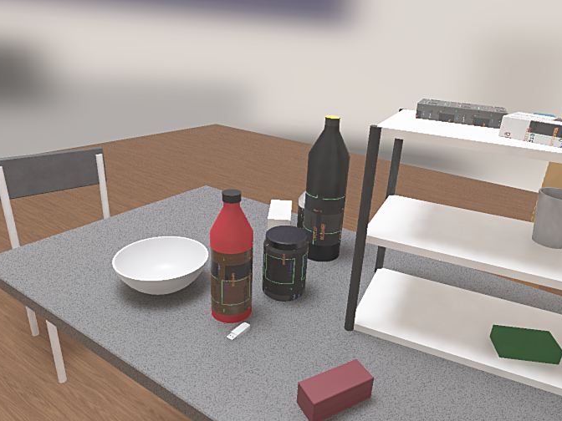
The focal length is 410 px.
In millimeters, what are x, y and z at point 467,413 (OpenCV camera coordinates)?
(251, 275, 530)

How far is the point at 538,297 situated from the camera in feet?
2.599

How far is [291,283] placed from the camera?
735 mm

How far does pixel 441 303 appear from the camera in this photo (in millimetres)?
742

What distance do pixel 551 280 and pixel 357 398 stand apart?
0.304m

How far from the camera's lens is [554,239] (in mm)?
594

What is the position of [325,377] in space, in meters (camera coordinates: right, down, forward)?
(0.060, 0.223, 0.536)

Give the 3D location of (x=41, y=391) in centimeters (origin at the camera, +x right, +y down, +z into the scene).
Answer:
(-95.1, 72.3, 169.9)

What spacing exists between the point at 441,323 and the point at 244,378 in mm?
350

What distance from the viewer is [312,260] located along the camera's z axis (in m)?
0.900

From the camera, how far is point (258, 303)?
74.7 cm

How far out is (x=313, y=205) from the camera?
0.856m

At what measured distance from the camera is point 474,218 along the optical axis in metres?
0.699

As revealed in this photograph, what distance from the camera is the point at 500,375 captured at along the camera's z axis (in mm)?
593

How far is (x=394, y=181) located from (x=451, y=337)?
11.83 inches
